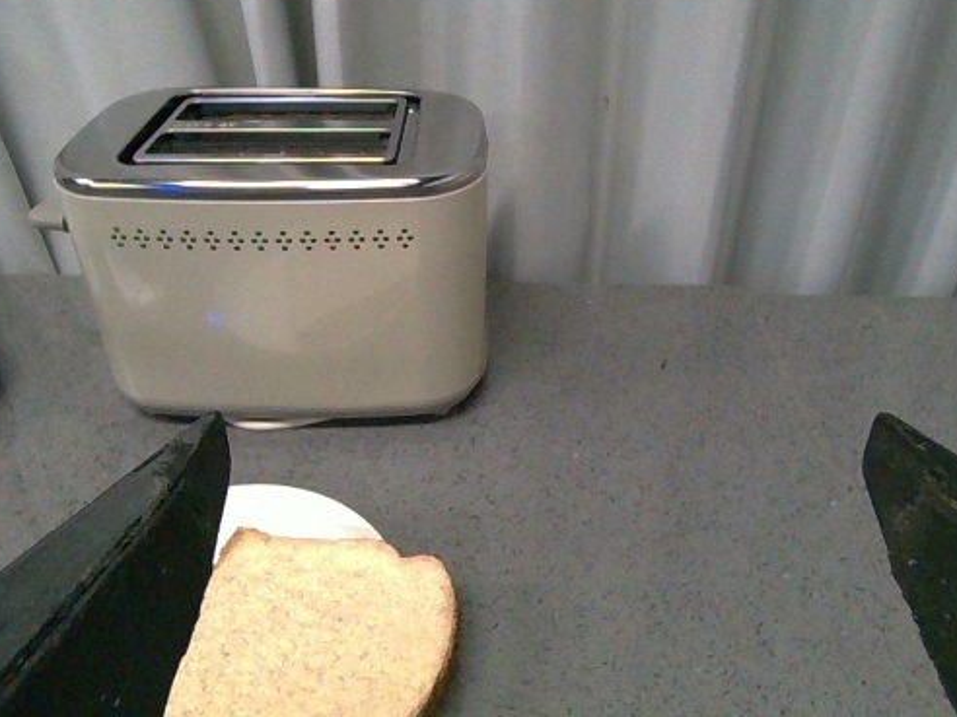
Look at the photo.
If a hook dragged the bread at 314,628 horizontally until it reached the nearer side edge of the picture, would it move right or left?
left

If I add a logo on one half, which half keeps it off the toaster at 279,241, left or right?
right

To drag the toaster at 279,241 toward the centre of the photo, which way should it be pulled, left or right?
right

Measured horizontally, which side edge of the photo is a shorter distance from the bread at 314,628: right or left?
left

